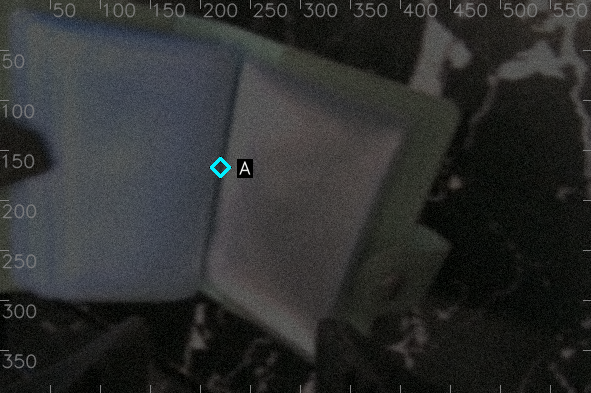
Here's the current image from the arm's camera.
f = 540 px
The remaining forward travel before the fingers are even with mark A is 7 centimetres.
